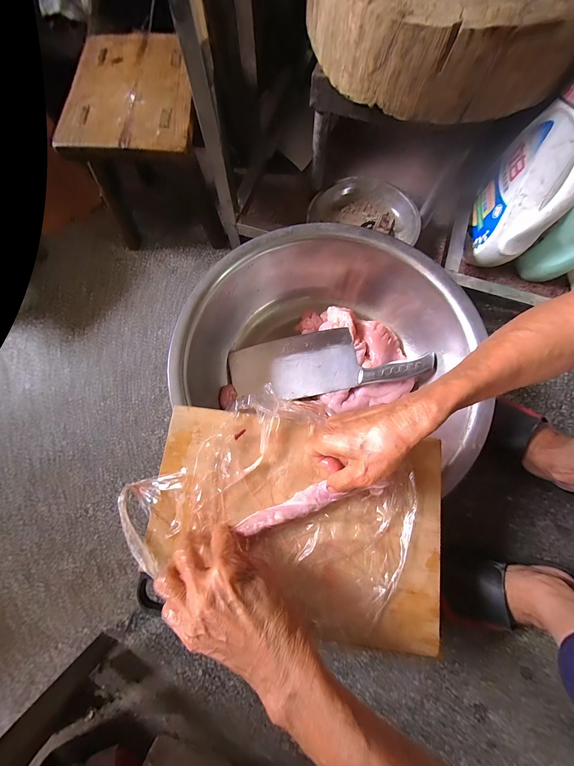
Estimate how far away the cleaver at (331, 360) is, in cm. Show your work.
Endpoints: (235, 391), (435, 356)
Real span ≈ 34.1 cm
Span in the image = √((435 - 235)² + (391 - 356)²) = 203 px
Focal length ≈ 270 px
Depth = focal length · real span / span in the image = 270 · 34.1 / 203 = 45.4 cm
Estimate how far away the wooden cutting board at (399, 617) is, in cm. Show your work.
Endpoints: (159, 471), (441, 471)
Real span ≈ 31.7 cm
Span in the image = 441 - 159 = 282 px
Depth = focal length · real span / span in the image = 270 · 31.7 / 282 = 30.4 cm
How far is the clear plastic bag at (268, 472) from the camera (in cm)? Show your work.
Endpoints: (123, 487), (399, 580)
Real span ≈ 33.6 cm
Span in the image = √((399 - 123)² + (580 - 487)²) = 291 px
Depth = focal length · real span / span in the image = 270 · 33.6 / 291 = 31.2 cm
